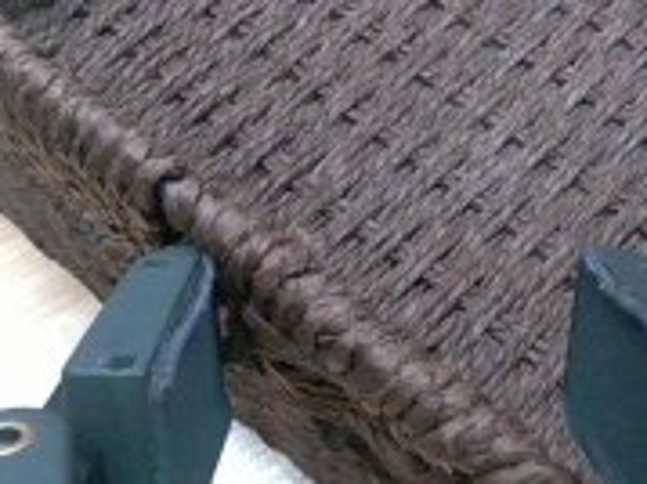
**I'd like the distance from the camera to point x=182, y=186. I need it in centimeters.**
About 10.8 cm.

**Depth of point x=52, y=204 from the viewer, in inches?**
About 6.8 in.

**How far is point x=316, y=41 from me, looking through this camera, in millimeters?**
About 253 mm.

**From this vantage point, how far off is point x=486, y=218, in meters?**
About 0.218 m.

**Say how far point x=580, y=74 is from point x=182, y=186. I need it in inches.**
About 6.8 in.

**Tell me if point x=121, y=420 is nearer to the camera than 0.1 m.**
Yes.

